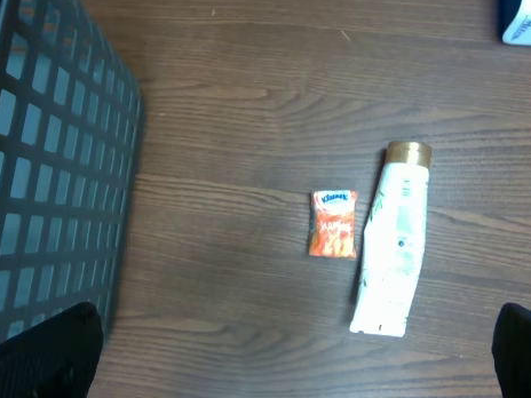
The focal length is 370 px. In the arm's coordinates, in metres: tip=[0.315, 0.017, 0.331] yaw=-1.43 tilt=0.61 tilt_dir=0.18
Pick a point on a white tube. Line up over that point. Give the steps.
White tube: pixel (394, 245)
Spot straight below the gripper: (297, 266)
Offset right in the picture ≈ 0.102 m
Offset up in the picture ≈ 0.025 m
Picture right, in the arm's axes = (cos(yaw), sin(yaw)) = (cos(-1.43), sin(-1.43)) = (0.140, -0.990)
Picture up, in the arm's axes = (-sin(yaw), cos(yaw)) = (0.990, 0.140)
Move = offset right * picture right + offset up * picture up = 0.102 * (0.140, -0.990) + 0.025 * (0.990, 0.140) = (0.039, -0.097) m
Goal = tip + move = (0.315, 0.017) + (0.039, -0.097) = (0.354, -0.080) m
Distance to move = sqrt(0.039^2 + (-0.097)^2) = 0.105 m
Lined up to begin with (within 0.02 m)? 0.105 >= 0.02, so no
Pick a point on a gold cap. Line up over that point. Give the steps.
Gold cap: pixel (409, 152)
Spot straight below the gripper: (297, 266)
Offset right in the picture ≈ 0.121 m
Offset up in the picture ≈ 0.125 m
Picture right, in the arm's axes = (cos(yaw), sin(yaw)) = (cos(-1.43), sin(-1.43)) = (0.140, -0.990)
Picture up, in the arm's axes = (-sin(yaw), cos(yaw)) = (0.990, 0.140)
Move = offset right * picture right + offset up * picture up = 0.121 * (0.140, -0.990) + 0.125 * (0.990, 0.140) = (0.141, -0.102) m
Goal = tip + move = (0.315, 0.017) + (0.141, -0.102) = (0.456, -0.085) m
Distance to move = sqrt(0.141^2 + (-0.102)^2) = 0.174 m
Lined up to begin with (within 0.02 m)? 0.174 >= 0.02, so no
